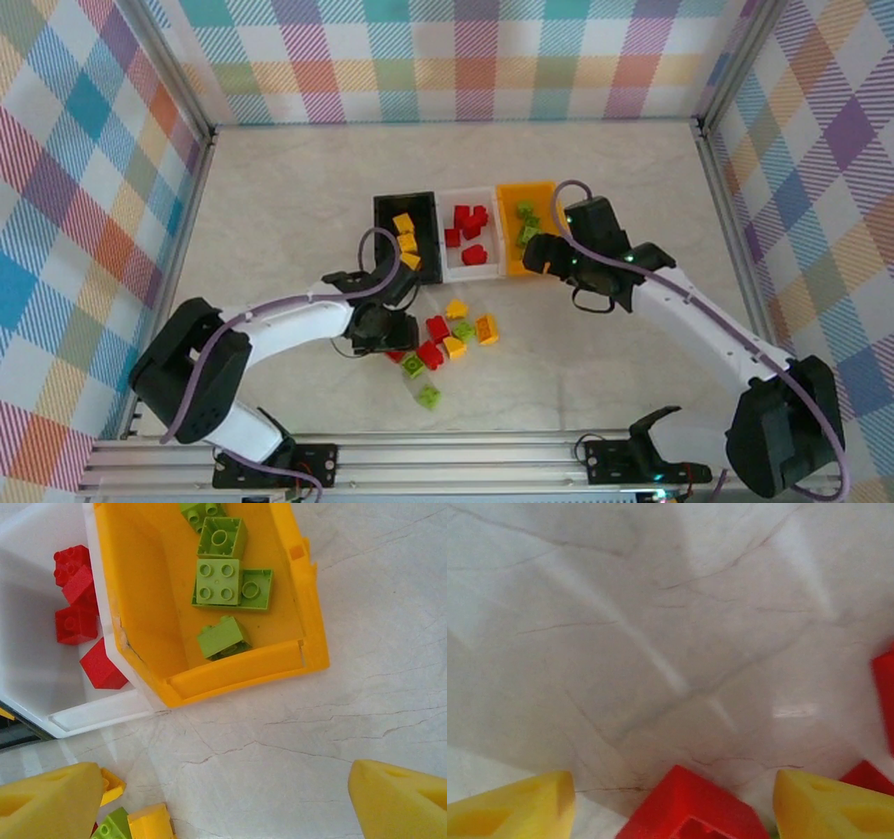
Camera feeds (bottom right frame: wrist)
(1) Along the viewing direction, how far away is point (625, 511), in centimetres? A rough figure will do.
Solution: 8 centimetres
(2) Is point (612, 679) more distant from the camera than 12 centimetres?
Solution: No
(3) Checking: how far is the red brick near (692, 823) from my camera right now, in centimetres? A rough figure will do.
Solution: 9 centimetres
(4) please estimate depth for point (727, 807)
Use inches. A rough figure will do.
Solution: 4 inches
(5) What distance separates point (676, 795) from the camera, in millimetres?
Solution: 85 millimetres
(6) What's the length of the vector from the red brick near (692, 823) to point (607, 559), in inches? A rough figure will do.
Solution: 3 inches
